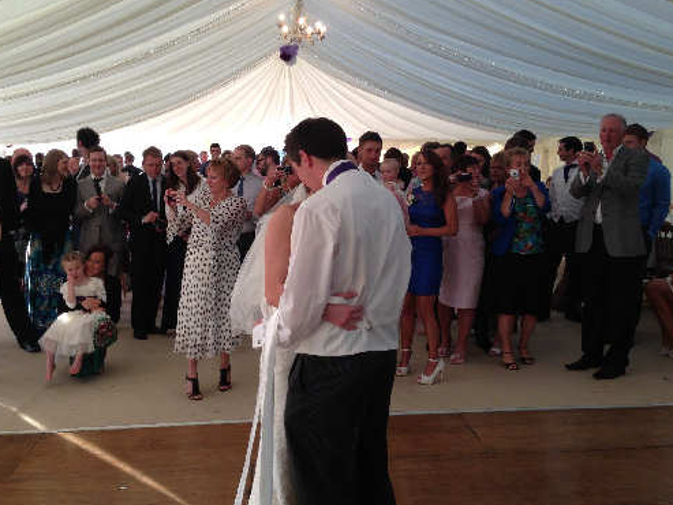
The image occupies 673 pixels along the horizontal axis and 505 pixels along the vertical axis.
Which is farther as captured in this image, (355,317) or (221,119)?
(221,119)

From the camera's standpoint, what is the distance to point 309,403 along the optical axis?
1855 mm

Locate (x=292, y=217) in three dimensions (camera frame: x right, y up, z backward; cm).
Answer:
(-14, 11, -200)

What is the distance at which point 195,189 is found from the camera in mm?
4638

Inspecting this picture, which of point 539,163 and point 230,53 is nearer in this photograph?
point 230,53

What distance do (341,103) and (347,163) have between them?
488 inches

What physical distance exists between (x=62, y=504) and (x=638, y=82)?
427 centimetres

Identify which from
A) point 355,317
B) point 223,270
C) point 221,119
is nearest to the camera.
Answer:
point 355,317

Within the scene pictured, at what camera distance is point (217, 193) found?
13.3 ft

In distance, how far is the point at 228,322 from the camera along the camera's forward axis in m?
4.02

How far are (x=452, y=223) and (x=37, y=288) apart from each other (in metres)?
3.45

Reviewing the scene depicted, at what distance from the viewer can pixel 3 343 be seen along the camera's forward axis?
17.7 ft

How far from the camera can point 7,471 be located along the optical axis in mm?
2995

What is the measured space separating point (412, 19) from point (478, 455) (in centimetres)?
364

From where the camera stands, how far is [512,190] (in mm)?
4681

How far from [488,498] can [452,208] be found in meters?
2.18

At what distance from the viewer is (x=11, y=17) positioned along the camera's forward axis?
10.5ft

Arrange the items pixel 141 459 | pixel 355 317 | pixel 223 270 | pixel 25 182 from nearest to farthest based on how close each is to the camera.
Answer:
1. pixel 355 317
2. pixel 141 459
3. pixel 223 270
4. pixel 25 182

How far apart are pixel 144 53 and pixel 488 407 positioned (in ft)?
14.1

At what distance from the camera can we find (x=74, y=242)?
572 cm

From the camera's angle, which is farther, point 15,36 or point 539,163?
point 539,163

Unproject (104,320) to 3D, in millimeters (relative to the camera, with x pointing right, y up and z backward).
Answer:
(-1639, -477, -4456)

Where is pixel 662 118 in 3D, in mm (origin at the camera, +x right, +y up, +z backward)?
(2934, 1211, -5862)
